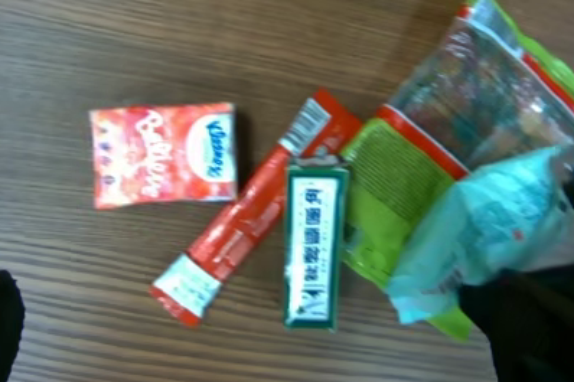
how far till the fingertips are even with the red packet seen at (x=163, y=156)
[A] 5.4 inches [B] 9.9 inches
A
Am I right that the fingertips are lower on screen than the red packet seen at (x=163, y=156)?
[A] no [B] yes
B
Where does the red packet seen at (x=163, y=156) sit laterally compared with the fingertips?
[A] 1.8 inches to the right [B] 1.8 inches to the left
B
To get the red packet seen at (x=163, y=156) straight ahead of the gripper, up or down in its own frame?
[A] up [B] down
B
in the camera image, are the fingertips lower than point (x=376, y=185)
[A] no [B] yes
B
